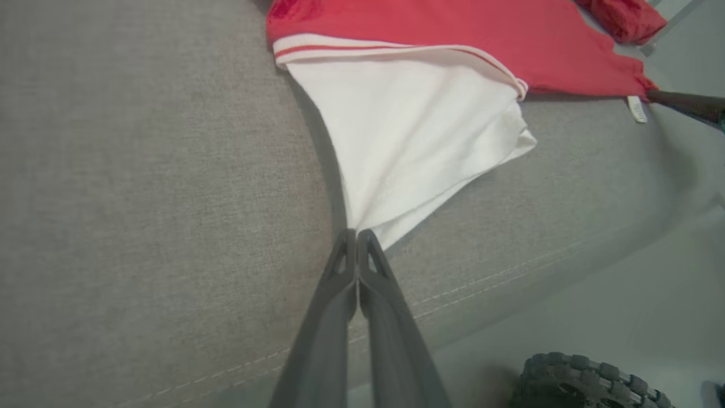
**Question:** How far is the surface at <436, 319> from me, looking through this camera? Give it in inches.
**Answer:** ~5.7 inches

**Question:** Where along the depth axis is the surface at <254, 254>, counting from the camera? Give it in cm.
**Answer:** ~11.7 centimetres

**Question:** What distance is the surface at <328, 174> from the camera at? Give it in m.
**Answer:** ~0.138 metres

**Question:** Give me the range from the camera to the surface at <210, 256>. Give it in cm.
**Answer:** ~11.1 centimetres

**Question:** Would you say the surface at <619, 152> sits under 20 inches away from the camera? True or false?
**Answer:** true

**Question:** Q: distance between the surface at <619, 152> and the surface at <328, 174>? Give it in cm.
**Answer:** ~27.2 centimetres

